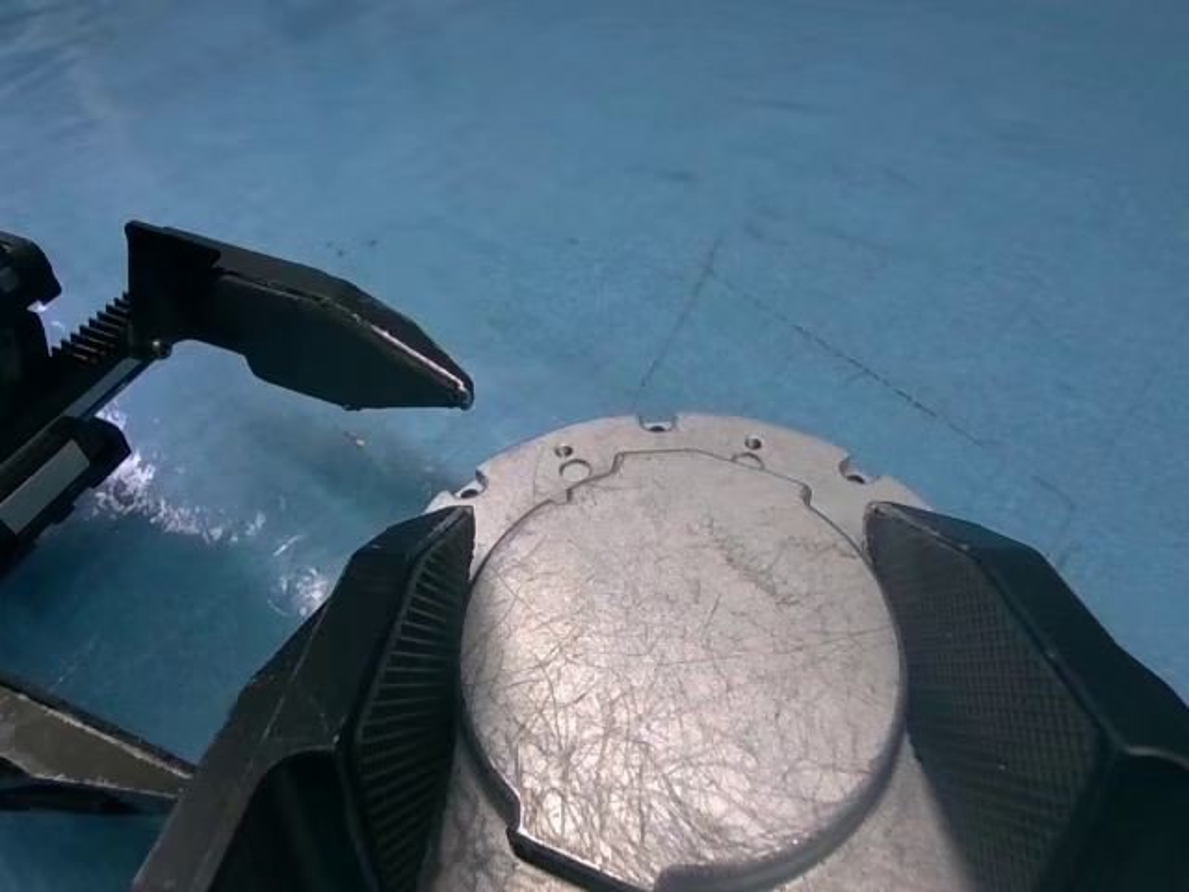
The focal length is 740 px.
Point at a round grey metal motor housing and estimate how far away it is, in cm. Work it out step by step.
Location: (682, 673)
Edge pixels: (464, 654), (900, 652)
Span in the image = sqrt((900 - 464)**2 + (654 - 652)**2) = 436 px
True span ~ 5.3 cm
Depth = focal length * true span / span in the image = 740 * 5.3 / 436 = 9.0 cm
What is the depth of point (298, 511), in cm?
16.5
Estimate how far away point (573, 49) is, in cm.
34.1
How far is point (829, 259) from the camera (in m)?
0.209
